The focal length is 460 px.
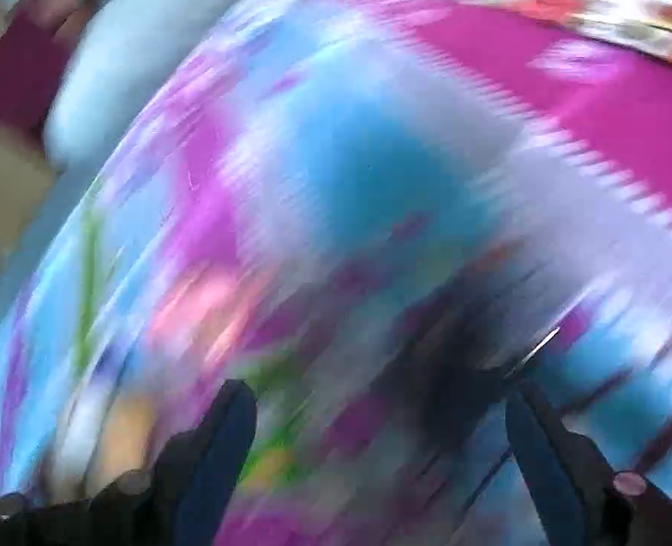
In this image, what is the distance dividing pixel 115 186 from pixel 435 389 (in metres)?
0.526

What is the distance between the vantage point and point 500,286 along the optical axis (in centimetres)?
15.0

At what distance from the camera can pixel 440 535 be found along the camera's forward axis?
0.119 m

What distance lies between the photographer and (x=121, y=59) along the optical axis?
611 millimetres

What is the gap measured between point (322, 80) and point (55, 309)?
0.420m

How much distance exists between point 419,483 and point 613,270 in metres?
0.090

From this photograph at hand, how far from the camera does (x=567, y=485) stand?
0.232ft

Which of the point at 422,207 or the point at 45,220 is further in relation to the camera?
the point at 45,220

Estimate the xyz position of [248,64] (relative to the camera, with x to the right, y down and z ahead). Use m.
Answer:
(-0.094, -0.216, 0.441)

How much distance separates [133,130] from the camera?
0.597m

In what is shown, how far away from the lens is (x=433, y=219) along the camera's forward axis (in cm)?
18.5

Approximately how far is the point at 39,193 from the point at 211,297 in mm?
1539

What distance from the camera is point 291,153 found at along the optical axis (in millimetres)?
291

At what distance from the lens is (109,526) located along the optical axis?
6.3 centimetres

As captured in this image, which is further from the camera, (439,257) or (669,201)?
(439,257)

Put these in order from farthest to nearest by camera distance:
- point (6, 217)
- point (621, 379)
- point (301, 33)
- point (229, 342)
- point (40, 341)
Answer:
point (6, 217) → point (40, 341) → point (301, 33) → point (229, 342) → point (621, 379)

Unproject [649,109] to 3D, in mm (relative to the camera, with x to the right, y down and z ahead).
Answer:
(117, -63, 136)

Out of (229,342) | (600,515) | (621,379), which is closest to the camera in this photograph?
(600,515)

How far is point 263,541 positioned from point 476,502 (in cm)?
9.1

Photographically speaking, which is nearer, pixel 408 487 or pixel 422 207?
pixel 408 487

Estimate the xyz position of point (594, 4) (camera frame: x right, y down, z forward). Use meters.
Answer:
(0.121, -0.131, 0.168)

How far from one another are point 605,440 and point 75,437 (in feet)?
1.178

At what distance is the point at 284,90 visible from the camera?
0.344 metres
